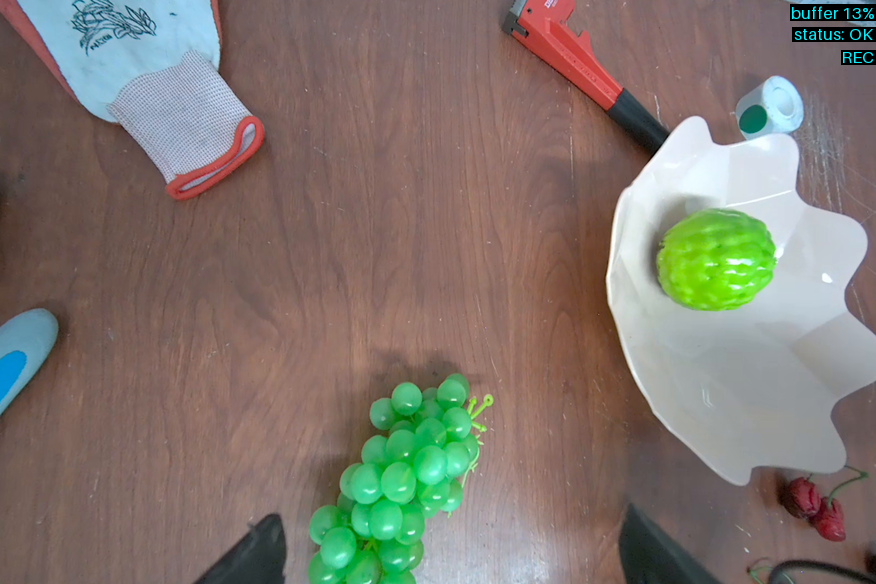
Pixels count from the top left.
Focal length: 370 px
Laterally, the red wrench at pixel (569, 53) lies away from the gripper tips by 10 cm to the right.
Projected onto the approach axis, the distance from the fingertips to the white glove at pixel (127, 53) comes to 21 cm.
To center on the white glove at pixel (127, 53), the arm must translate left.
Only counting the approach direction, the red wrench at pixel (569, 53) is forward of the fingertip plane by 32 cm.
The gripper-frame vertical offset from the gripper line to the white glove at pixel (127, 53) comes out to 12 cm up.
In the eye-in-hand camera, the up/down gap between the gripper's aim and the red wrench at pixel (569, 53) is 14 cm up.
